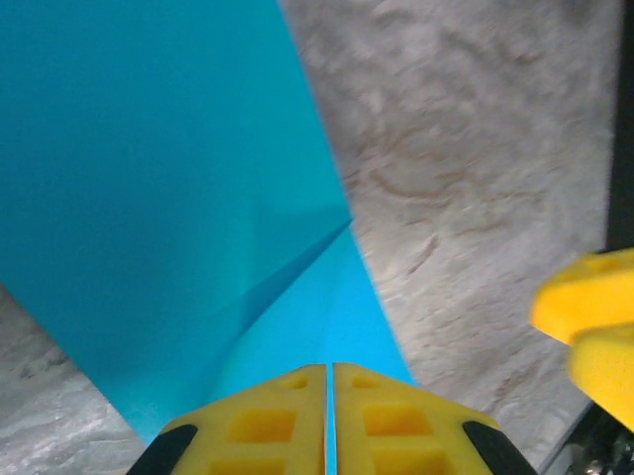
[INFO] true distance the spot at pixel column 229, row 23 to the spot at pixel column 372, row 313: 12 centimetres
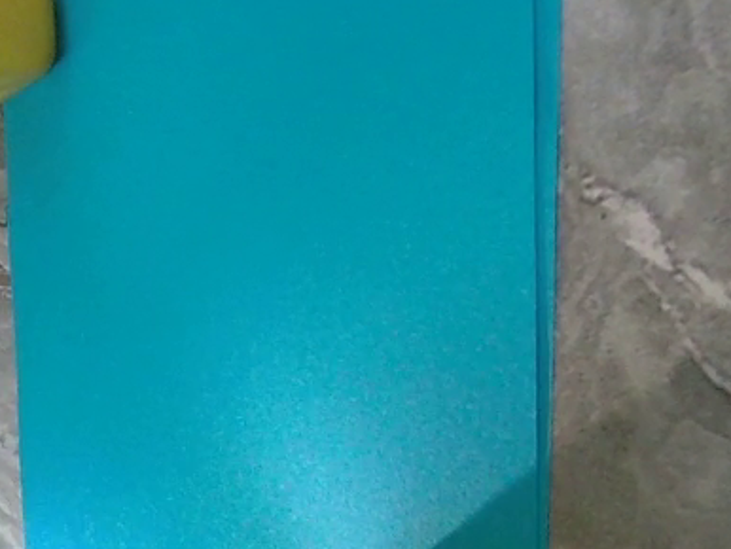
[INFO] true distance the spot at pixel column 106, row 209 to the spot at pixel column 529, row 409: 7 centimetres
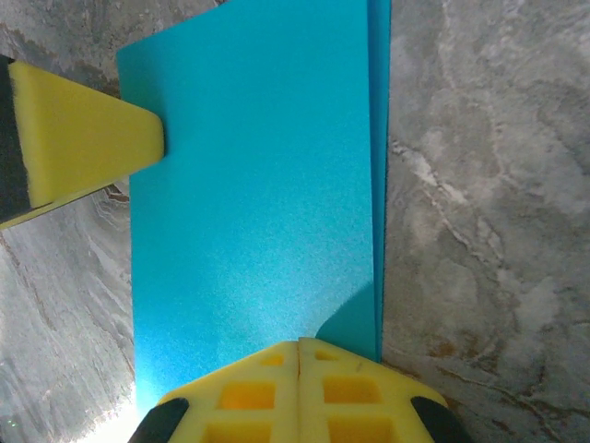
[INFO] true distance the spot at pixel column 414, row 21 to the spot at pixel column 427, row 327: 6 centimetres
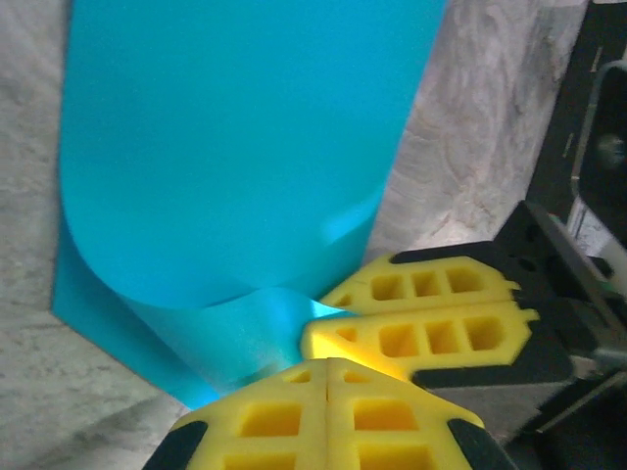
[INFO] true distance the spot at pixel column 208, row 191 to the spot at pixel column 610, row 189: 11 centimetres
